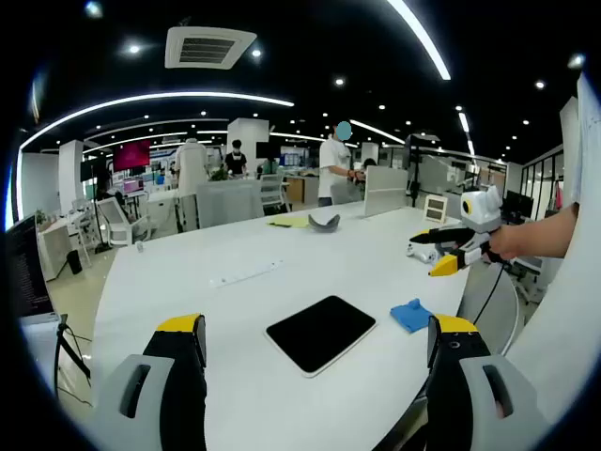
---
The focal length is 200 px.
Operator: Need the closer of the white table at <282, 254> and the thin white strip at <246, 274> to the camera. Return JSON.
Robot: {"result": "thin white strip"}
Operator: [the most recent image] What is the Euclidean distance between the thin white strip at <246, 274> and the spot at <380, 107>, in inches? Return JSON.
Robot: {"result_in": 201.5}
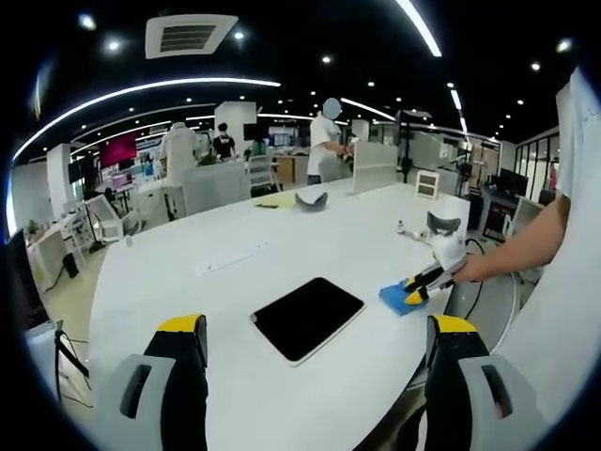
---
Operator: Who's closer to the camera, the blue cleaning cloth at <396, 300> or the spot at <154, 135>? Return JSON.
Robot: {"result": "blue cleaning cloth at <396, 300>"}
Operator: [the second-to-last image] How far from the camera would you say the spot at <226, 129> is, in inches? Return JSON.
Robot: {"result_in": 226.9}
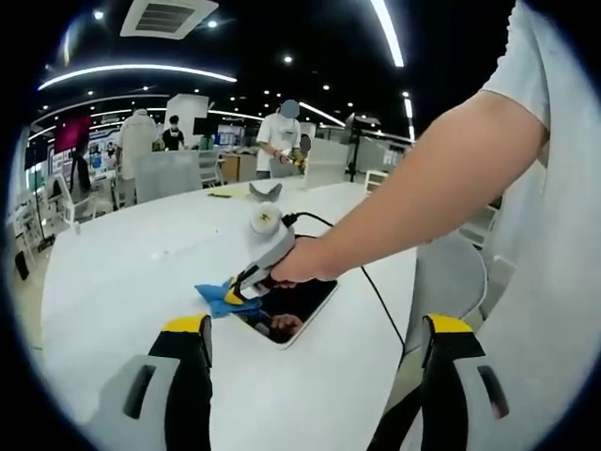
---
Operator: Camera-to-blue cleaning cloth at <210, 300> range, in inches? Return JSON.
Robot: {"result_in": 12.8}
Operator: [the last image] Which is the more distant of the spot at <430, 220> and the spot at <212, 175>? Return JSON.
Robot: {"result": "spot at <212, 175>"}
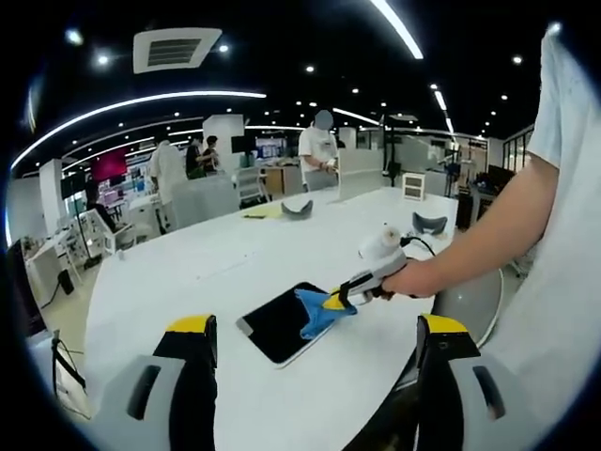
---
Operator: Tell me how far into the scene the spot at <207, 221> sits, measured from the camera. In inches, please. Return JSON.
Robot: {"result_in": 43.1}
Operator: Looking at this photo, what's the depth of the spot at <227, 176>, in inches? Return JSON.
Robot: {"result_in": 50.1}
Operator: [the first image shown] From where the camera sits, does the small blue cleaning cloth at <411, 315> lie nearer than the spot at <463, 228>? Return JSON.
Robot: {"result": false}
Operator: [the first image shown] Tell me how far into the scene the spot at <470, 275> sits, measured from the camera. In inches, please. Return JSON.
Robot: {"result_in": 24.4}
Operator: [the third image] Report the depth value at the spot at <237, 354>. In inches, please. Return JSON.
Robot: {"result_in": 9.9}
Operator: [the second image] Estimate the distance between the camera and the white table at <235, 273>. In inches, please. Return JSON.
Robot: {"result_in": 21.7}
